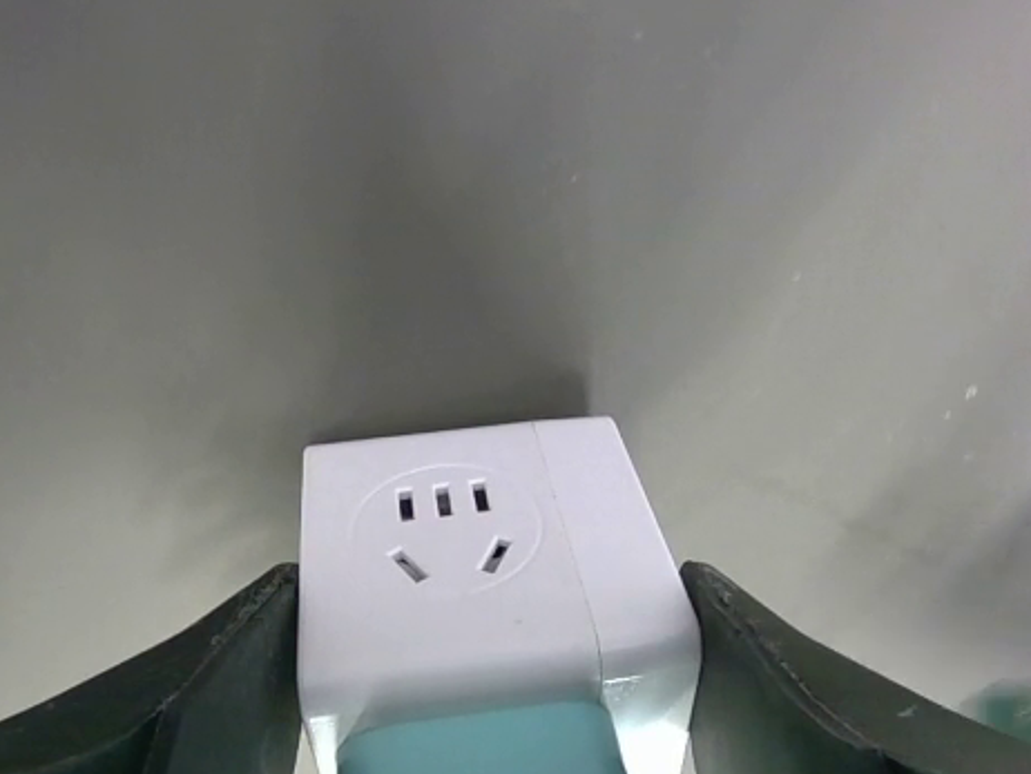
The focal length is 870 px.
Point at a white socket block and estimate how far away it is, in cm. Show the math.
Position in the image: (485, 567)
Endpoints: (300, 627), (695, 627)
Apparent span = 695 − 300 = 395 px
Real span ≈ 5.8 cm
Depth = focal length × real span / apparent span = 870 × 5.8 / 395 = 12.8 cm
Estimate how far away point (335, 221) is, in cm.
14.0
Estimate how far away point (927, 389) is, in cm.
19.6
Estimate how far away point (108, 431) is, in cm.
15.4
